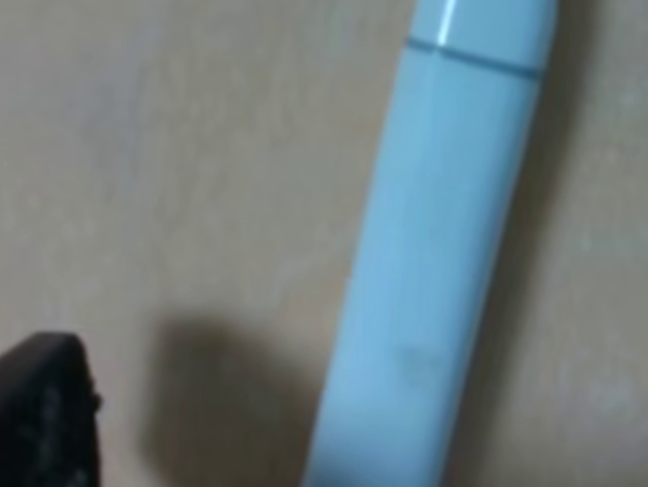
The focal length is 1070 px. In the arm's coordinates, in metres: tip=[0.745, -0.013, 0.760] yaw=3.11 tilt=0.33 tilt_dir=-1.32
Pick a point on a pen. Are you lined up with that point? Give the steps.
Pen: pixel (450, 167)
Going straight down, the gripper lands at: (507, 391)
Gap right in the image ≈ -0.005 m
Gap up in the image ≈ 0.028 m
Image right, in the arm's axes = (cos(yaw), sin(yaw)) = (cos(3.11), sin(3.11)) = (-1.000, 0.032)
Image up, in the arm's axes = (-sin(yaw), cos(yaw)) = (-0.032, -1.000)
Move = gap right × image right + gap up × image up = -0.005 × (-1.000, 0.032) + 0.028 × (-0.032, -1.000) = (0.004, -0.028) m
Target = tip + move = (0.745, -0.013) + (0.004, -0.028) = (0.749, -0.041) m
Distance to move = √(0.004² + (-0.028)²) = 0.028 m
Lined up (within 0.02 m)? 0.028 ≥ 0.02, so no
